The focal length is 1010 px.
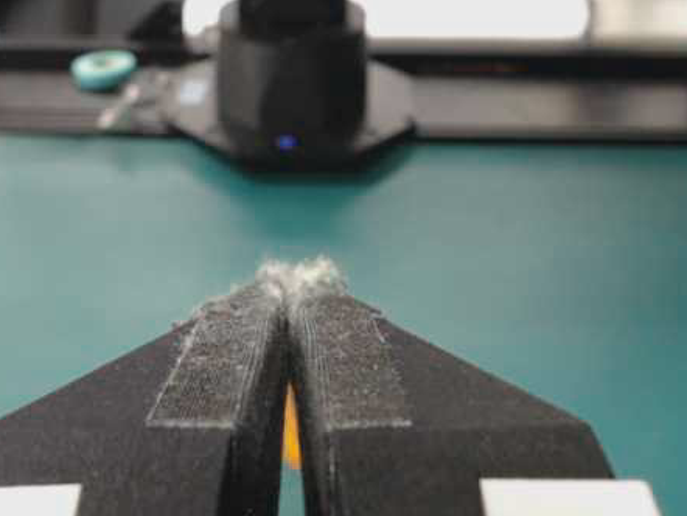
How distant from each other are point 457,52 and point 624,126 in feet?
0.557

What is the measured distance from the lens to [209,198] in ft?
2.412

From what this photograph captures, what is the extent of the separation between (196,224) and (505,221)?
0.727 ft

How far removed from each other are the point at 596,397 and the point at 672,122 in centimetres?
37.7

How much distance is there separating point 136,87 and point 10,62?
13.9cm

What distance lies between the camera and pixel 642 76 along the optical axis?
3.110ft

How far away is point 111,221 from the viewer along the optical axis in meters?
0.697

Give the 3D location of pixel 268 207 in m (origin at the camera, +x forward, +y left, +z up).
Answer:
(0.730, 0.055, 0.037)

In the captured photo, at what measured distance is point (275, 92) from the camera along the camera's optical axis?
73.1 centimetres

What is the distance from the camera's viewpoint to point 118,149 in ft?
2.593

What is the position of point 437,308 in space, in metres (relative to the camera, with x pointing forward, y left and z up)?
(0.631, -0.058, -0.031)

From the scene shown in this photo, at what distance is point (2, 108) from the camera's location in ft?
2.737

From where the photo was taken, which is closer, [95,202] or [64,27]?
[95,202]

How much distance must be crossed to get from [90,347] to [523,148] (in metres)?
0.416

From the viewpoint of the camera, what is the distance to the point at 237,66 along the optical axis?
73.4 centimetres

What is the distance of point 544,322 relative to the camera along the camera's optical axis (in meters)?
0.628

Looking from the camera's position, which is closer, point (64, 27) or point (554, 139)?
point (554, 139)

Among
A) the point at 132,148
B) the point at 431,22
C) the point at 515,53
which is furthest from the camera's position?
the point at 431,22

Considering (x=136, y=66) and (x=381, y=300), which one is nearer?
(x=381, y=300)

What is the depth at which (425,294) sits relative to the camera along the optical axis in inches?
25.37

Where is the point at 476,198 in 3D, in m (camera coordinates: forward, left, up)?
(0.761, -0.099, 0.045)

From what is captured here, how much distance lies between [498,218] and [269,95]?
18.8 cm

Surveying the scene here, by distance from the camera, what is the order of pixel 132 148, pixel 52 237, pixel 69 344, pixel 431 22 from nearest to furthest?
pixel 69 344 < pixel 52 237 < pixel 132 148 < pixel 431 22
